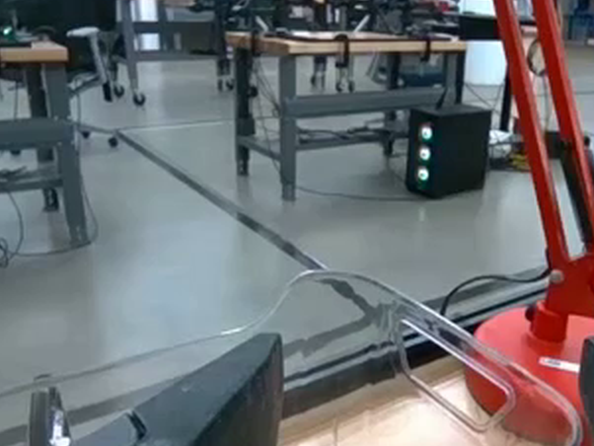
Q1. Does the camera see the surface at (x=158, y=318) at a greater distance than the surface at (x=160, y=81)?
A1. no

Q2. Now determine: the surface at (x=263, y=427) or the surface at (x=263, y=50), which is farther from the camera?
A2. the surface at (x=263, y=50)

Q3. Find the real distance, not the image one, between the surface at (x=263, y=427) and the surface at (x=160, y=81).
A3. 5.23 m

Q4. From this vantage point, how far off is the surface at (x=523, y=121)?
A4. 0.39 m

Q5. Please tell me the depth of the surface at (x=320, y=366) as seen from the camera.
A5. 0.41 m

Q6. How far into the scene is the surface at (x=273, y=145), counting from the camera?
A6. 3.83 m

